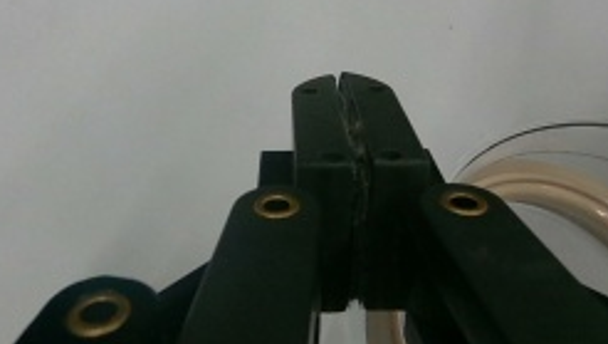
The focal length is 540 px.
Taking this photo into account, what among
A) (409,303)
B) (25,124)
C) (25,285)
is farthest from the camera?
(25,124)

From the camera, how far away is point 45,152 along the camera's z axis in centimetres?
21.1

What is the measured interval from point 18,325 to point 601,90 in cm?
29.3

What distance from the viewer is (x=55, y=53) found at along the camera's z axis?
23.4 centimetres

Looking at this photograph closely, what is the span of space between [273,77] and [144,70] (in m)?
0.059

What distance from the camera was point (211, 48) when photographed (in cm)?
25.2

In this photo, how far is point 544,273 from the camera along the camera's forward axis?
0.064m

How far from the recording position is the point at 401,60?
27.2 cm

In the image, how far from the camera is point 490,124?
0.262 meters

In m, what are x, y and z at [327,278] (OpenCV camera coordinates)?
(0.004, 0.017, 0.088)

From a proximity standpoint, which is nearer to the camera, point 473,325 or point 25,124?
point 473,325

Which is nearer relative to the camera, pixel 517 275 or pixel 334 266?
pixel 517 275

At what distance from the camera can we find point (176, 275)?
0.198 metres

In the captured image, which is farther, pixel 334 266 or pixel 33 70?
pixel 33 70

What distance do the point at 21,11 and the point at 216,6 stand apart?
9.1 centimetres

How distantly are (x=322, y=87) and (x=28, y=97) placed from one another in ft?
0.519

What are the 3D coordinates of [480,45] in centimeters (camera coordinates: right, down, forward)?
(9.6, -6.9, 28.8)

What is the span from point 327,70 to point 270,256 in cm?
20.2

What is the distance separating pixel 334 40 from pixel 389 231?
19.8 cm

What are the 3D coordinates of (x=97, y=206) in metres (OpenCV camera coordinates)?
(-0.078, 0.013, 0.205)

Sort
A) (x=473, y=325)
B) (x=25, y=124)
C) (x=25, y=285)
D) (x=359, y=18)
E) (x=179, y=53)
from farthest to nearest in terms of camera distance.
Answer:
(x=359, y=18) → (x=179, y=53) → (x=25, y=124) → (x=25, y=285) → (x=473, y=325)

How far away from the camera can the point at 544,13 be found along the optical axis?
1.019 feet

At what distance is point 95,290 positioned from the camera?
0.208ft
